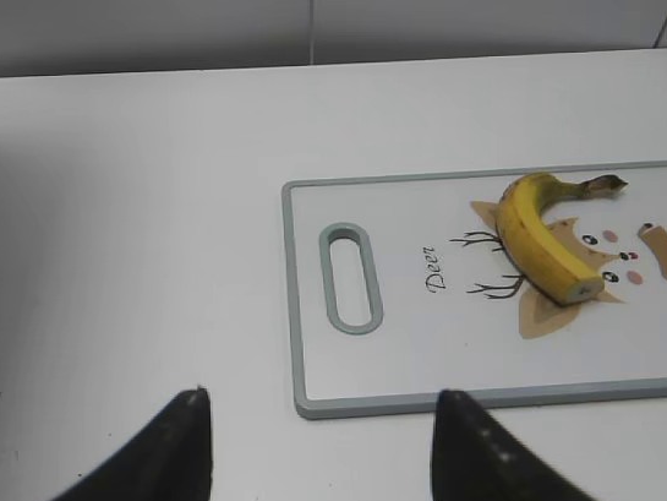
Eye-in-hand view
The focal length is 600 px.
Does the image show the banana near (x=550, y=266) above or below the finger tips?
In the image, the banana near (x=550, y=266) is above the finger tips.

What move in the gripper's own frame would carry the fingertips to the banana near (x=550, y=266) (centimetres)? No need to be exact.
Move the gripper 17 centimetres to the right, 7 centimetres down and 31 centimetres forward.

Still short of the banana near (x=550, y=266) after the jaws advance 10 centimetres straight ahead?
Yes.

